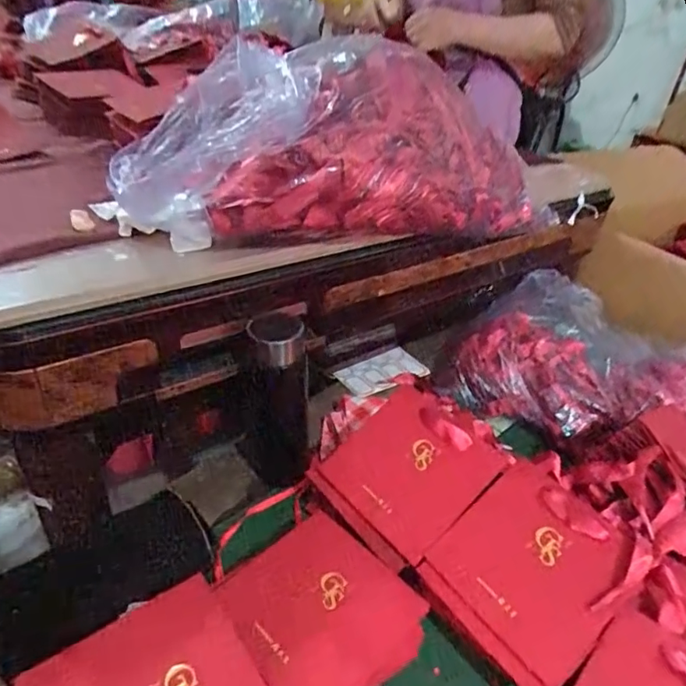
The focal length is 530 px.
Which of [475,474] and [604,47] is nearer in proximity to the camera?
[475,474]

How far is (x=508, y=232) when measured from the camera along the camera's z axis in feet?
2.297

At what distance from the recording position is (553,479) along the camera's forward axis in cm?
49.1

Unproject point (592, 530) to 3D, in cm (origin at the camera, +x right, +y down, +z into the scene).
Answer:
(21.8, 16.4, 45.9)

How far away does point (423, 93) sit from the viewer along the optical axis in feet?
1.666

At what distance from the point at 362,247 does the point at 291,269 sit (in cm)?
8.3

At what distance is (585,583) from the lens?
17.38 inches

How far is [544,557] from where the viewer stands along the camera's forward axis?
1.514 ft

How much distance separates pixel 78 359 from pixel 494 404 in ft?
1.698

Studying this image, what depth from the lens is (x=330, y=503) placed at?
21.13 inches

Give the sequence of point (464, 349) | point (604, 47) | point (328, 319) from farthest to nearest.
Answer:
point (604, 47), point (464, 349), point (328, 319)

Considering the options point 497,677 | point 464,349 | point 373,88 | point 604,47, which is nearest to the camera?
point 497,677

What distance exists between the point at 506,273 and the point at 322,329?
38.5 centimetres

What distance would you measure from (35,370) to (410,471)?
357 millimetres

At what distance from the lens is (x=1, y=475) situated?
3.821 ft

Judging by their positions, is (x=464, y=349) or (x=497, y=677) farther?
(x=464, y=349)

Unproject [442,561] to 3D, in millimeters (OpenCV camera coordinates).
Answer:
(91, 201, 483)

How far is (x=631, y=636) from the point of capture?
0.420m

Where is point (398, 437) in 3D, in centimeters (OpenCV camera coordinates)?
(5.8, 9.9, 55.0)

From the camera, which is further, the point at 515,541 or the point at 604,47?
the point at 604,47

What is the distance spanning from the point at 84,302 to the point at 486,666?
1.496ft

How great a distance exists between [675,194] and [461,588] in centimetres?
114.8

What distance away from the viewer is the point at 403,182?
0.524 meters
